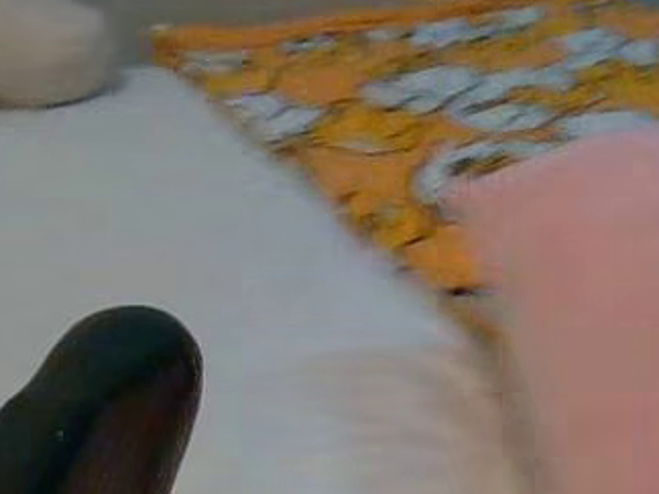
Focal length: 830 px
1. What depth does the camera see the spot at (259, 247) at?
Approx. 613mm
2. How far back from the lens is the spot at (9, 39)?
Approx. 970mm
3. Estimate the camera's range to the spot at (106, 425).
Approx. 76mm
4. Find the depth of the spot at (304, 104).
Approx. 907mm
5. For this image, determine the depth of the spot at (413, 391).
Approx. 455mm
